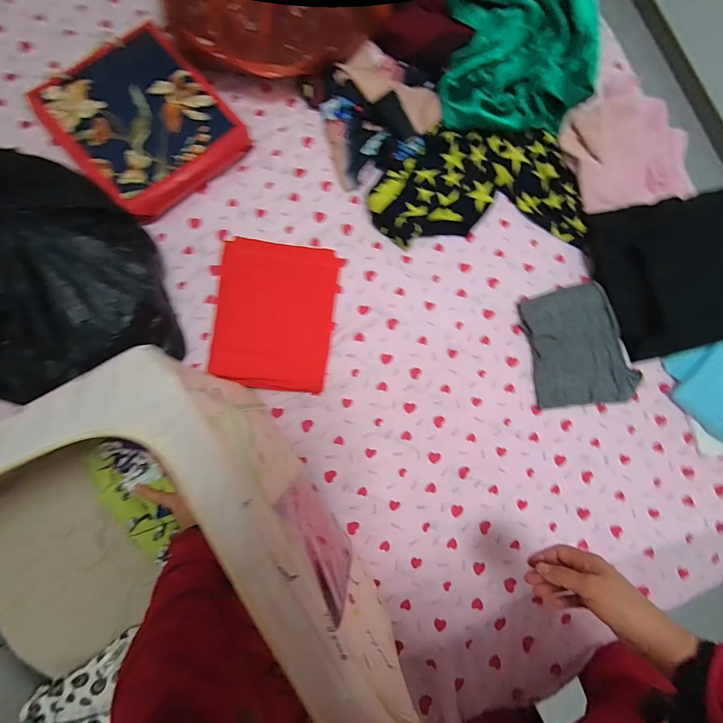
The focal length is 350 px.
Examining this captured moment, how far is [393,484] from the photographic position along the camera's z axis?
618 millimetres

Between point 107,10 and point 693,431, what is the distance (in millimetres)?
1368

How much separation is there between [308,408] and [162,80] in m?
0.634

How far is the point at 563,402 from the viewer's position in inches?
25.67

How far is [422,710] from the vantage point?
0.551 metres

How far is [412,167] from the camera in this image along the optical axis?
666 millimetres

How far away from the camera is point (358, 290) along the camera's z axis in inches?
25.37

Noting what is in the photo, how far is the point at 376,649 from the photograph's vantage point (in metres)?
0.366

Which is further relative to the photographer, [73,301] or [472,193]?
[472,193]

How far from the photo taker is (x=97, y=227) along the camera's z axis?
53.3cm

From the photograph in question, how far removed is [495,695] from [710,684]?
0.384m

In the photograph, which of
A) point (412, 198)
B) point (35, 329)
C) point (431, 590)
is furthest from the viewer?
point (412, 198)

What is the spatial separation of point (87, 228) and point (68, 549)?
0.447m

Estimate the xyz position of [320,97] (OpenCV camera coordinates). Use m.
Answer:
(-0.075, -0.494, 0.660)

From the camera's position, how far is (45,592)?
1.531ft

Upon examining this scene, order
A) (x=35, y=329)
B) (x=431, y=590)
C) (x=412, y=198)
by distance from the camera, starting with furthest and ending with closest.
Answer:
1. (x=412, y=198)
2. (x=431, y=590)
3. (x=35, y=329)

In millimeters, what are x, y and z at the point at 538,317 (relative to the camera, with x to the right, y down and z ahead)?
(325, -81, 641)

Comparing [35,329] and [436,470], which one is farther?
[436,470]

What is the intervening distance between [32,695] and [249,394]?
44.2 centimetres

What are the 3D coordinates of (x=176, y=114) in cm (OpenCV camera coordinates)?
(-32.0, -42.9, 61.6)

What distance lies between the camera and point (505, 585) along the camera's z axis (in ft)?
1.949

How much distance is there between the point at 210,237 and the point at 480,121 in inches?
20.68
